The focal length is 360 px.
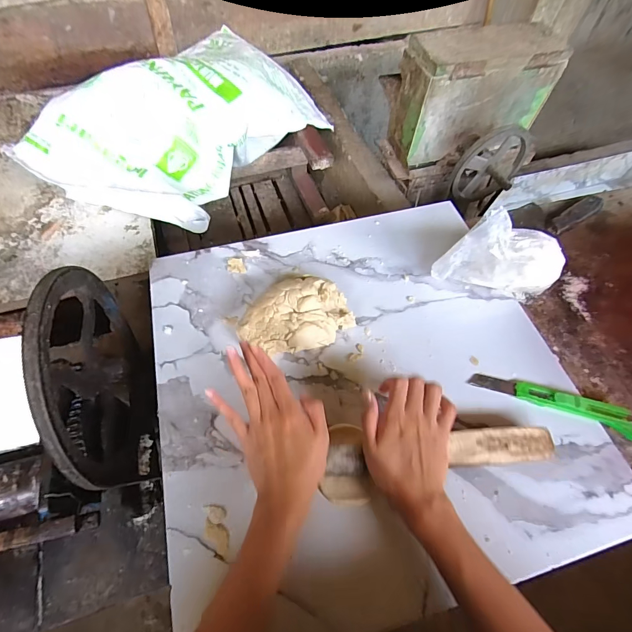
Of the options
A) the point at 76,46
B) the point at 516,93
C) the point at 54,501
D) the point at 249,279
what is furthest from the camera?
the point at 76,46

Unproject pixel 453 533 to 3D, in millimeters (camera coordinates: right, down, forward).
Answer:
(119, 188, 315)

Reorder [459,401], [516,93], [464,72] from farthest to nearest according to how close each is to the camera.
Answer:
1. [516,93]
2. [464,72]
3. [459,401]

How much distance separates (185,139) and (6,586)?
2.846 ft

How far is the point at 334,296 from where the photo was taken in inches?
18.82

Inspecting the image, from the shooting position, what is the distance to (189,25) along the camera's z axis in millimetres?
1157

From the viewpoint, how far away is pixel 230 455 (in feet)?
1.324

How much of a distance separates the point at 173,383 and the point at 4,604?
40.9cm

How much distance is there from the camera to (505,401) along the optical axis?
432 mm

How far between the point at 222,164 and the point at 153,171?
0.521 feet

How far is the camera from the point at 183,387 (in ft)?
1.452

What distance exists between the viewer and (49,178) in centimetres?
80.4

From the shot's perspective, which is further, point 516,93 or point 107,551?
point 516,93

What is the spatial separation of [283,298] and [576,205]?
1.734ft

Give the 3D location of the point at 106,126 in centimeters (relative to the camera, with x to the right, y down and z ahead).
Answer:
(-46.4, -42.0, 80.6)

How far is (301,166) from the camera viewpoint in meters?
1.123

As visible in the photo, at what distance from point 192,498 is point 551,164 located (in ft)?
6.525

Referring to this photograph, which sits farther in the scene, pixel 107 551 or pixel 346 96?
pixel 346 96

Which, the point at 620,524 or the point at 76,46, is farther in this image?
the point at 76,46

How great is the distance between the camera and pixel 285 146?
1.040 m

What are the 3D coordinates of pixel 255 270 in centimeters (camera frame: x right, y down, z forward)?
(-8.8, -6.6, 53.5)

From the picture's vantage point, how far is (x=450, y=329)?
0.491 m

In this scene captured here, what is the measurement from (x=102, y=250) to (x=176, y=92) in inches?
15.20
